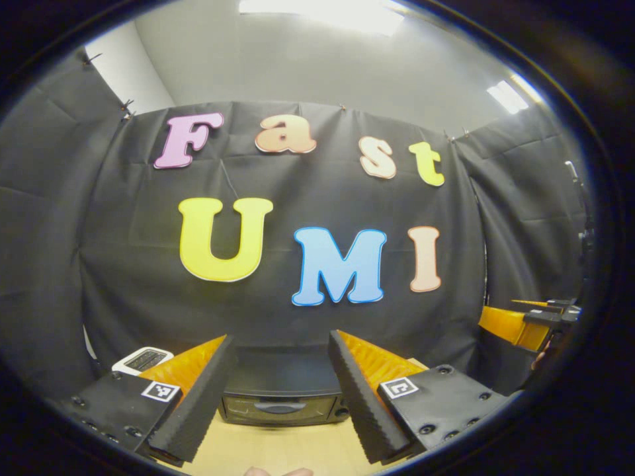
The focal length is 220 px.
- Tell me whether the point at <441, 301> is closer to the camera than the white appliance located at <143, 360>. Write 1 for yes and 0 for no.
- 0
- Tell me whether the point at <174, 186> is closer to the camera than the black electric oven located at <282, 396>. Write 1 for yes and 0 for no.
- 0
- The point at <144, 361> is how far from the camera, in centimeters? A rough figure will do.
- Approx. 35 centimeters.
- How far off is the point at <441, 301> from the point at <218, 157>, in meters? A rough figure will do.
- Approx. 1.25 meters.
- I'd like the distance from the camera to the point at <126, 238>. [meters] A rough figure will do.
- Approx. 0.57 meters.
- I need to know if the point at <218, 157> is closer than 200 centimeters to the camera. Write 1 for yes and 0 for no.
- 1
